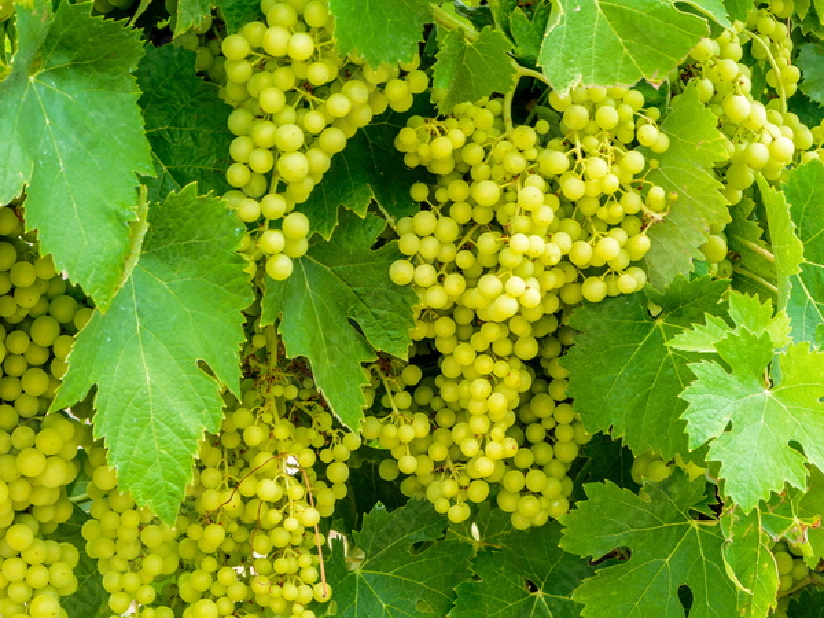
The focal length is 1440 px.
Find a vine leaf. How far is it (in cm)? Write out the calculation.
Pixel: (165, 346)
Edges: (132, 495), (201, 198)
Span in pixels = √((201 − 132)² + (495 − 198)²) = 305 px
Actual span ≈ 15.1 cm
Depth = focal length × actual span ÷ span in pixels = 1440 × 15.1 ÷ 305 = 71.3 cm
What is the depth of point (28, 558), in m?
0.783
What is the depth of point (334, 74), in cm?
72.7
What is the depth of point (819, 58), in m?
1.005
